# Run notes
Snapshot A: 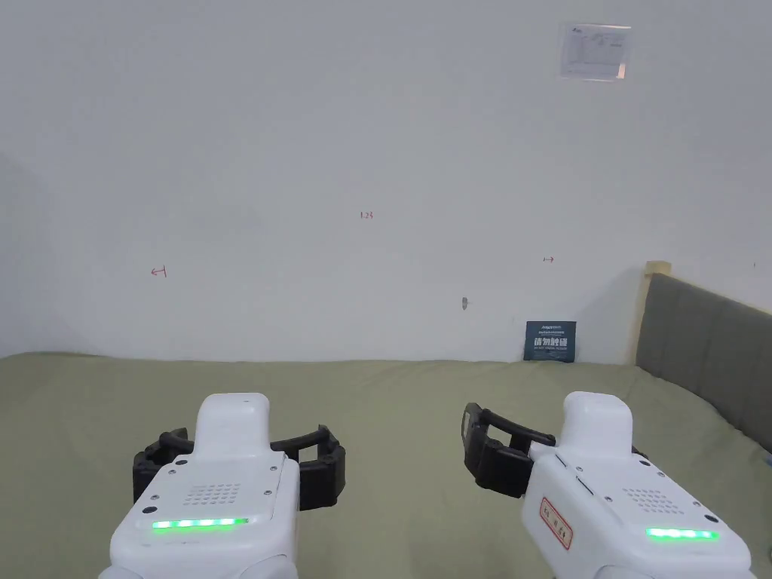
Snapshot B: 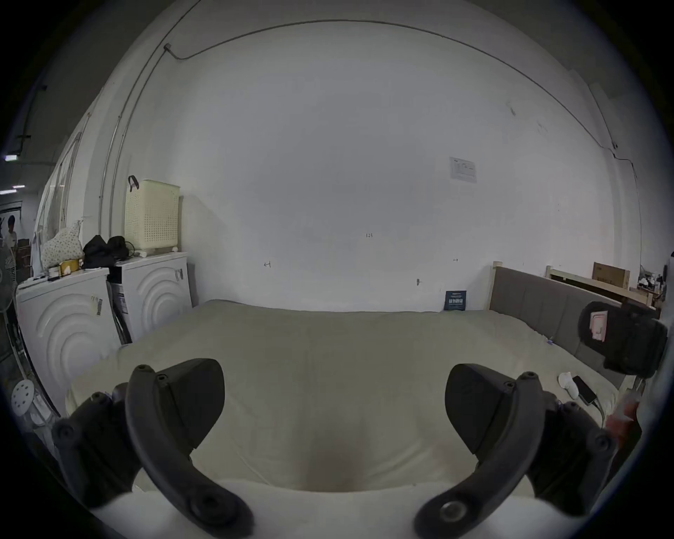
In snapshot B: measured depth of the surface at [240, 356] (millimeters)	642
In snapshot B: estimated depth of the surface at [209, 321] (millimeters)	882
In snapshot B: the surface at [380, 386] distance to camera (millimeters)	534
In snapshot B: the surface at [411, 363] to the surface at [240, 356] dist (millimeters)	632
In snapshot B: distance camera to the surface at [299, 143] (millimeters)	1106
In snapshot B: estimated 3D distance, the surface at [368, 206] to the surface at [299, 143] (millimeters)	616
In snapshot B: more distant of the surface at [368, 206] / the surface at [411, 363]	surface at [368, 206]
